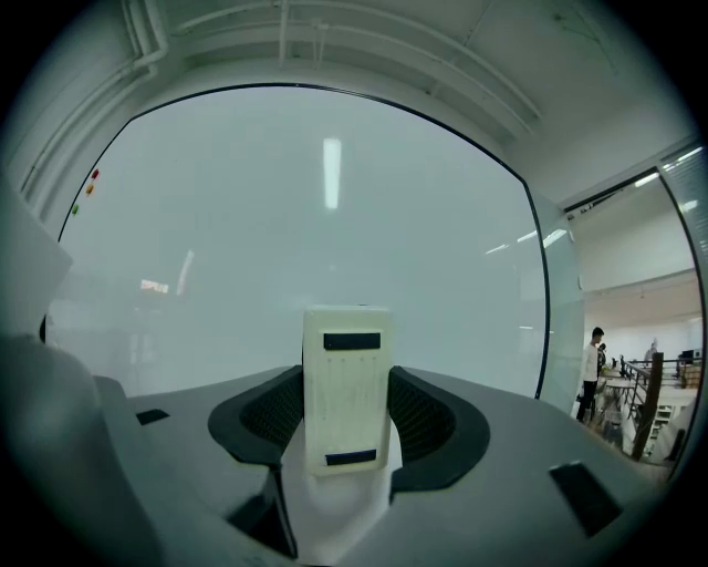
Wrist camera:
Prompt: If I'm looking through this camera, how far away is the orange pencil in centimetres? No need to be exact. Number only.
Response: Not found.

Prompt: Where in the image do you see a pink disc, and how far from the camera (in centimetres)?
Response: Pink disc not visible.

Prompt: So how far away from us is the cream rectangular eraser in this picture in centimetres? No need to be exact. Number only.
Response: 9

